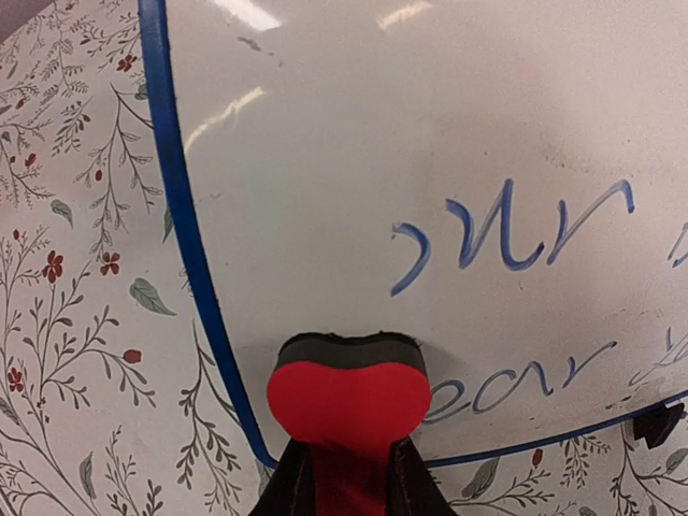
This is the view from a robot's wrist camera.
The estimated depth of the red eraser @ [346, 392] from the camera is 8 cm.
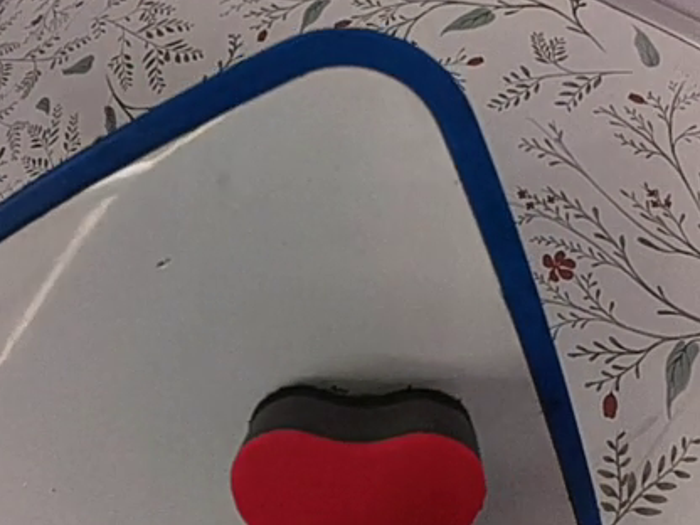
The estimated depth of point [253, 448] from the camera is 8 cm.
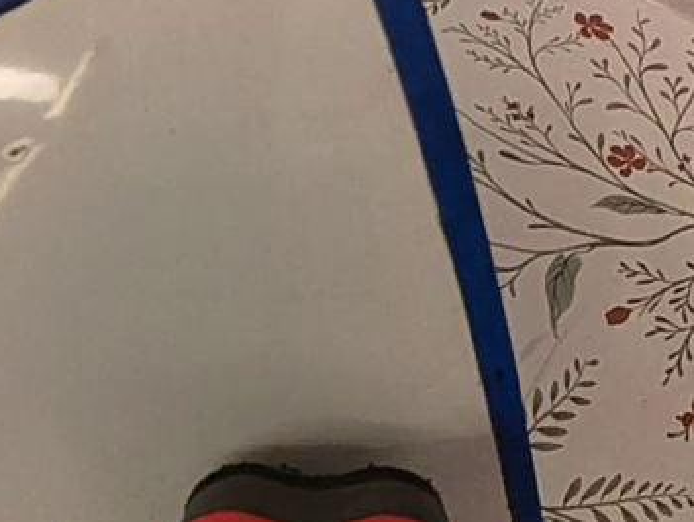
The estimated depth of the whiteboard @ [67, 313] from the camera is 9 cm.
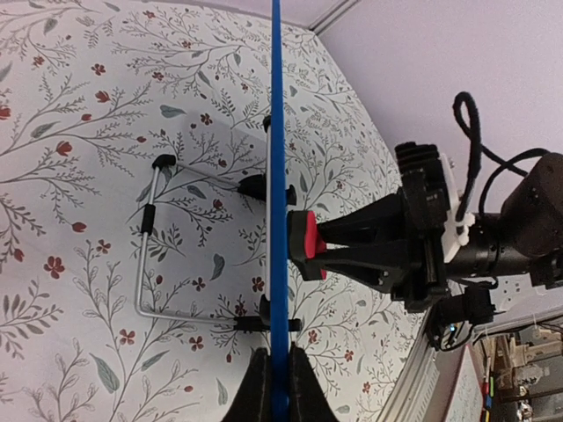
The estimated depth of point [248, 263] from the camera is 31 cm.
